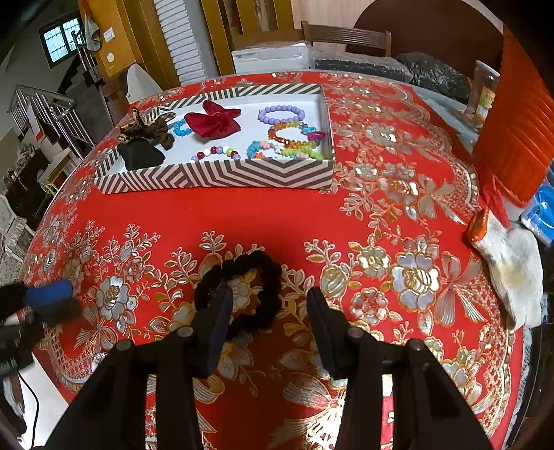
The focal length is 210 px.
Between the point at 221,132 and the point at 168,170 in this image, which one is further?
the point at 221,132

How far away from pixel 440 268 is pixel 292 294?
13.2 cm

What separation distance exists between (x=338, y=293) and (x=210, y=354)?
0.339 ft

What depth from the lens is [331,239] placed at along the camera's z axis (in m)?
0.167

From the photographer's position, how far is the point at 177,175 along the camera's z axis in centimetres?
20.3

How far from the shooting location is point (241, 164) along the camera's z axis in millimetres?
181

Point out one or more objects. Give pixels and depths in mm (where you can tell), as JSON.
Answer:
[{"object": "orange pleated lantern", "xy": [516, 138]}, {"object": "red bow", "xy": [215, 121], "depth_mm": 265}, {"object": "purple bead bracelet", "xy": [281, 113]}, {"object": "white glove", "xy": [512, 262]}, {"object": "striped tray", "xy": [215, 176], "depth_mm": 200}, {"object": "black scrunchie", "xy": [242, 294], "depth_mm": 152}]

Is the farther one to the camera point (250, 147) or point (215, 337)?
point (250, 147)

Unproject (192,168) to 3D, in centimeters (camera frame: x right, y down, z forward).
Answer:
(-7.4, -6.8, 19.2)

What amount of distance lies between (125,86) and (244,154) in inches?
49.12

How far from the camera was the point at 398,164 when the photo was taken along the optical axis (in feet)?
0.676

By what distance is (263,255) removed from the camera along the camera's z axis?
16.4 centimetres

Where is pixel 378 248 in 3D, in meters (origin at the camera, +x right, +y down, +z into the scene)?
(0.090, 0.009, 0.156)

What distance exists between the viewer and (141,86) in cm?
78.4

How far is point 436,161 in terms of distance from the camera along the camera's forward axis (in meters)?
0.204

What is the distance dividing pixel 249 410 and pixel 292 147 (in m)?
0.251

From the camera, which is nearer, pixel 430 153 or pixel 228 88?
pixel 430 153

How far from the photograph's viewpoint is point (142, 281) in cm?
16.8
